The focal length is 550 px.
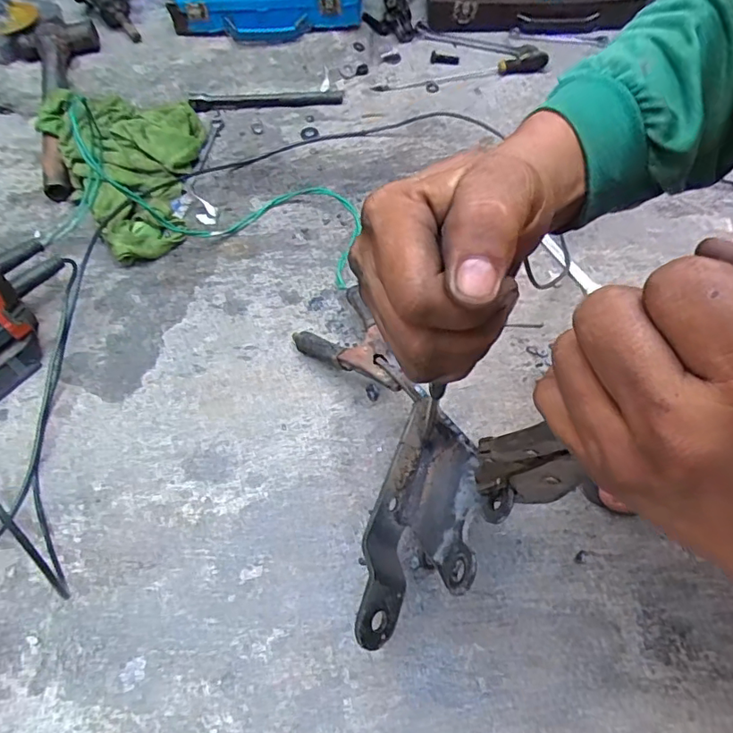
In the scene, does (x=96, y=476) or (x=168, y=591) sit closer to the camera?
(x=168, y=591)

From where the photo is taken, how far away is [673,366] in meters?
0.157

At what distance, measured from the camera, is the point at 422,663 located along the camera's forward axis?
1.409ft

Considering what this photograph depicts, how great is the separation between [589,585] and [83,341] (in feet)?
1.896

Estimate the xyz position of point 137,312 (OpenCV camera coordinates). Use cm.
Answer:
(-27.1, -6.4, 64.4)

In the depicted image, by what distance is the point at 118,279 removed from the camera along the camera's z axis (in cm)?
67.7

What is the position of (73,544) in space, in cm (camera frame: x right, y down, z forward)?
(-26.8, 16.4, 50.0)

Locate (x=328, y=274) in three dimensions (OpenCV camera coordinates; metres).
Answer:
(-0.045, -0.109, 0.649)

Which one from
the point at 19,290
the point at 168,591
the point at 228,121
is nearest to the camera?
the point at 168,591

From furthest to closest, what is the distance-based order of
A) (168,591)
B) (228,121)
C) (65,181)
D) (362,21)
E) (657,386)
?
(362,21)
(228,121)
(65,181)
(168,591)
(657,386)

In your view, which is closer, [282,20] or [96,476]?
[96,476]

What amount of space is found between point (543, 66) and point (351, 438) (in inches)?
27.14

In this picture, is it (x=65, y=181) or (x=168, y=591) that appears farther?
(x=65, y=181)

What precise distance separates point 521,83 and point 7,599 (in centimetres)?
91.8

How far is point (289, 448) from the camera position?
0.534 metres

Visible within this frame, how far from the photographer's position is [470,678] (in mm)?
423

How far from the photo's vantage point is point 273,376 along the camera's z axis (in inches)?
22.77

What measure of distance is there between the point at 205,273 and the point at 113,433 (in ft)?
0.729

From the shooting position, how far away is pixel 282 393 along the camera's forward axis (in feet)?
1.858

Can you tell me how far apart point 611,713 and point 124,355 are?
0.568 m

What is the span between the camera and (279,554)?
48.0 centimetres

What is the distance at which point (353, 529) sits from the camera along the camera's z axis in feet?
1.598

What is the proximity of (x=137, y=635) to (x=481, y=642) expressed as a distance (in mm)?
283
